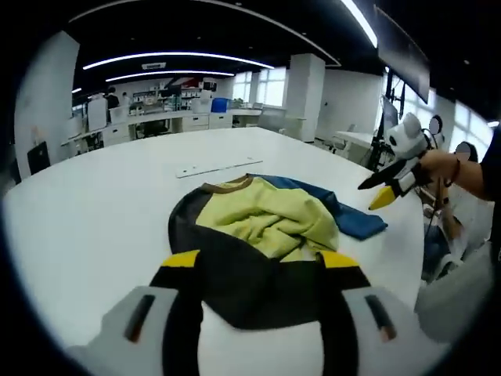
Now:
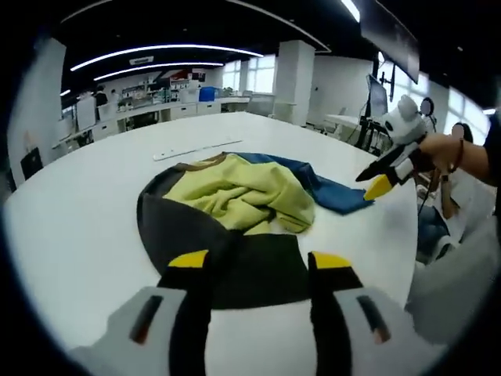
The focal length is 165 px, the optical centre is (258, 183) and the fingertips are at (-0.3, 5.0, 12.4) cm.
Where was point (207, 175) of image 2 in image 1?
[238, 199]
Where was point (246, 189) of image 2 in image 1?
[278, 218]
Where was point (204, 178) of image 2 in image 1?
[235, 203]
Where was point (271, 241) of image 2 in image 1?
[304, 267]
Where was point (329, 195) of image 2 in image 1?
[350, 222]
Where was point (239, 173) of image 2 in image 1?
[270, 200]
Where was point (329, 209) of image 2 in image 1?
[350, 235]
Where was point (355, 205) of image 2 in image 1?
[372, 231]
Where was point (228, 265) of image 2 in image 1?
[270, 291]
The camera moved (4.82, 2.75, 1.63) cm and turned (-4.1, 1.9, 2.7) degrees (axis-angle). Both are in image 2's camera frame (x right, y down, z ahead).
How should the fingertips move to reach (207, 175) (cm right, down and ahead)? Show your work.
Match in image 1: (238, 199)
Lens distortion: small
Corrected for the turn = (238, 199) rotated by (4.1, -1.9, -2.7) degrees = (233, 188)
Parallax in x = 233 - 207 = 26 px
Pixels from centre = 233 - 258 = -25 px
Depth = (focal length * move right - pixels from centre * move ahead) / parallax = (165 * 4.82 - (-25) * 1.63) / 26 = (795.3 - (-40.75)) / 26 = 836.05 / 26 = 32.2 cm
Right of the camera ~ -10.1 cm
Down from the camera ~ -1.7 cm
From the fingertips = (right, down, depth) - fingertips = (-10.1, -1.7, 32.2) - (-0.3, 5.0, 12.4) = (-9.8, -6.7, 19.8) cm
Would the fingertips close on that exact spot? no
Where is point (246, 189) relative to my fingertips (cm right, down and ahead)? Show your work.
Match in image 1: (278, 218)
Lens distortion: small
Corrected for the turn = (278, 218) rotated by (4.1, -1.9, -2.7) degrees = (274, 205)
Parallax in x = 274 - 246 = 28 px
Pixels from centre = 274 - 258 = 16 px
Depth = (focal length * move right - pixels from centre * move ahead) / parallax = (165 * 4.82 - 16 * 1.63) / 28 = (795.3 - 26.08) / 28 = 769.22 / 28 = 27.5 cm
Right of the camera = (x - centre x) * depth / focal length = (246 - 258) * 27.5 / 165 = -2.0 cm
Down from the camera = (y - centre y) * depth / focal length = (189 - 183) * 27.5 / 165 = 1.0 cm
From the fingertips = (right, down, depth) - fingertips = (-2.0, 1.0, 27.5) - (-0.3, 5.0, 12.4) = (-1.7, -4.0, 15.1) cm
Would the fingertips close on that exact spot? no
